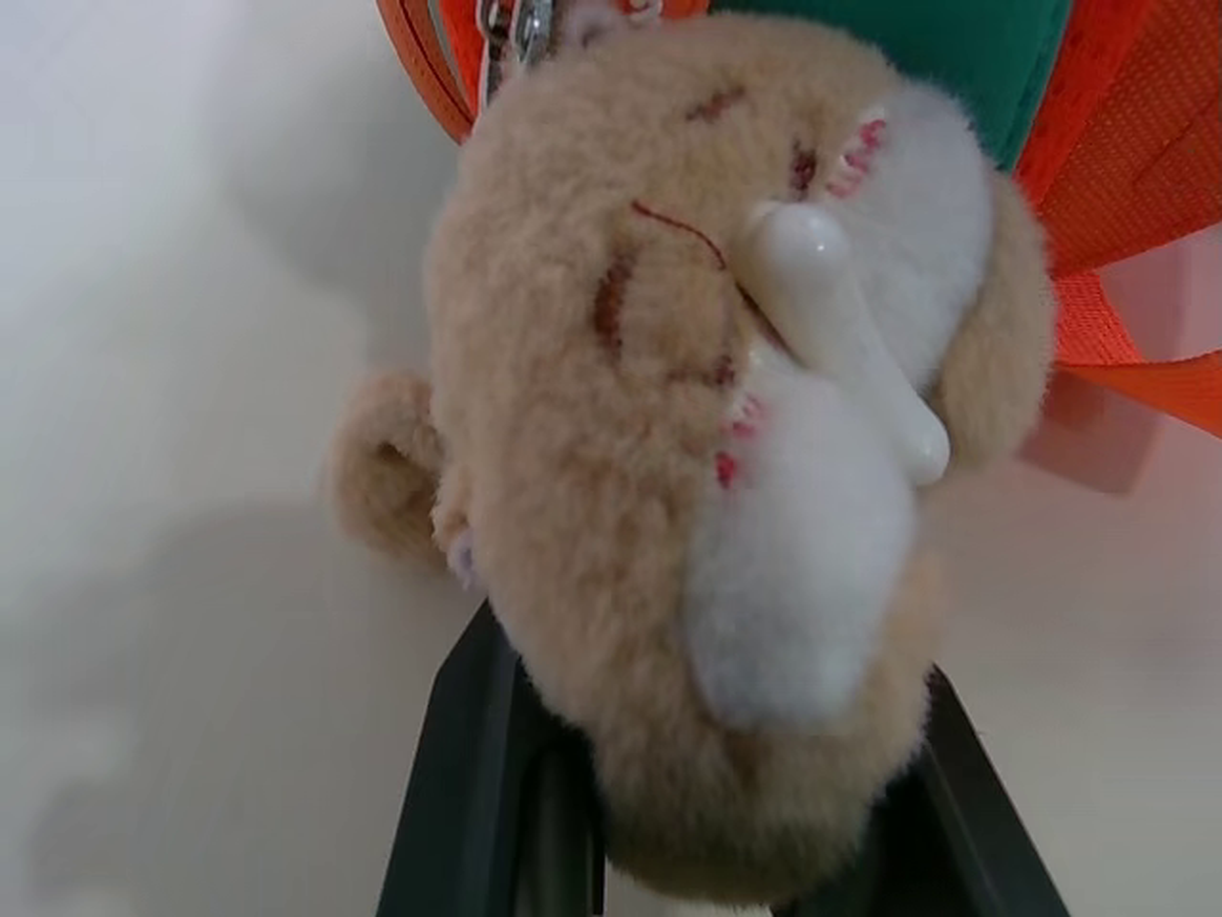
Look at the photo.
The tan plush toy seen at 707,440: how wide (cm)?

4.6 cm

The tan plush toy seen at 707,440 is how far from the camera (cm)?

5.8 cm

